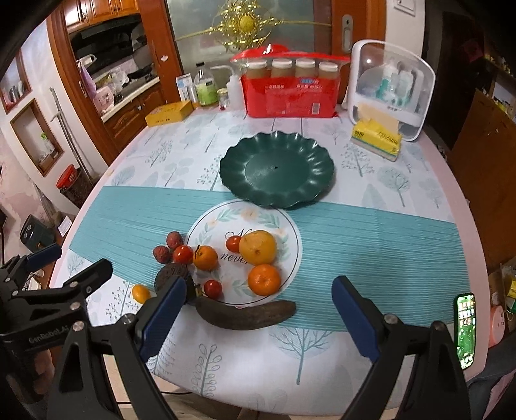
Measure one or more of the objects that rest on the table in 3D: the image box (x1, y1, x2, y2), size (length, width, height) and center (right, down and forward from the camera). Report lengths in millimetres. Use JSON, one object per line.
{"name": "yellow orange fruit", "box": [248, 264, 281, 296], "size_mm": [41, 39, 35], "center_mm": [9, 101, 261]}
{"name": "red cherry tomato", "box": [204, 279, 222, 299], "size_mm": [25, 24, 21], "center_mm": [-64, 116, 266]}
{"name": "yellow orange fruit", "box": [239, 230, 277, 266], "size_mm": [49, 44, 46], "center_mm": [1, 60, 285]}
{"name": "yellow orange fruit", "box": [193, 245, 218, 271], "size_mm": [33, 32, 34], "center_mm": [-78, 77, 289]}
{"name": "green scalloped plate", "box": [220, 131, 334, 208], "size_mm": [231, 219, 21], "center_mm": [42, -95, 412]}

